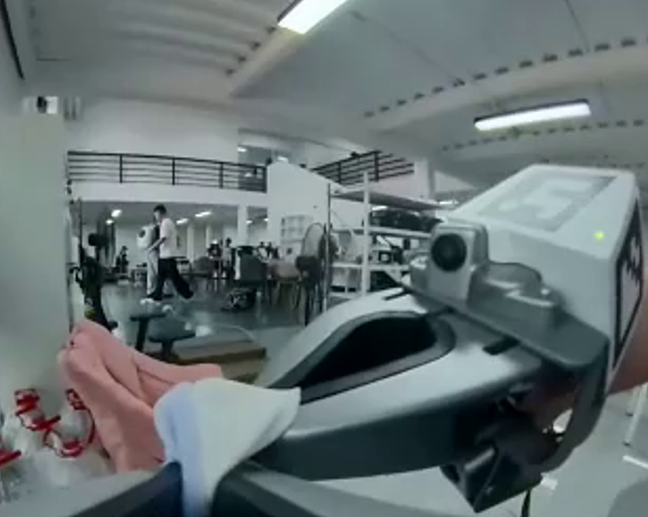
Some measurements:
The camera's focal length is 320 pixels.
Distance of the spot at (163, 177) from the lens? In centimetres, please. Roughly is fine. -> 518 centimetres
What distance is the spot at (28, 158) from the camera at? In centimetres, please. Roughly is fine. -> 98 centimetres
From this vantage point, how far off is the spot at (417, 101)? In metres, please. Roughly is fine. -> 3.65 metres
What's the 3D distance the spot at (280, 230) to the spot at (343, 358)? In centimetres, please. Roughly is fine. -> 491 centimetres
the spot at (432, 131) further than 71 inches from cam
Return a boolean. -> True
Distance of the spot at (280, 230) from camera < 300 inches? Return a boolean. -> True
